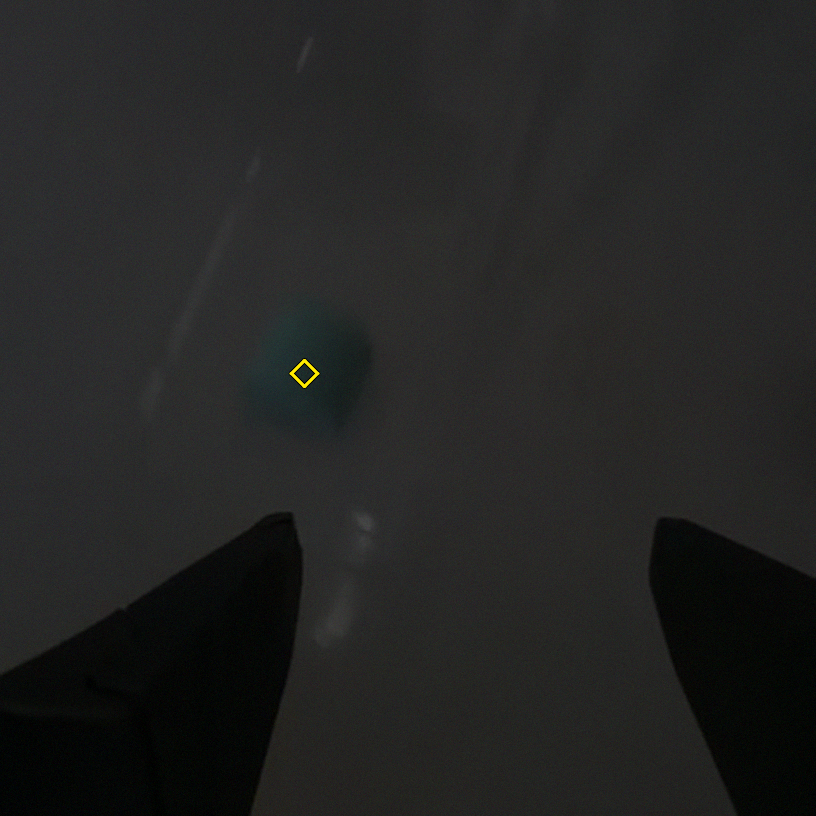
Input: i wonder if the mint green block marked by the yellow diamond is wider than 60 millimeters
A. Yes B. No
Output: B
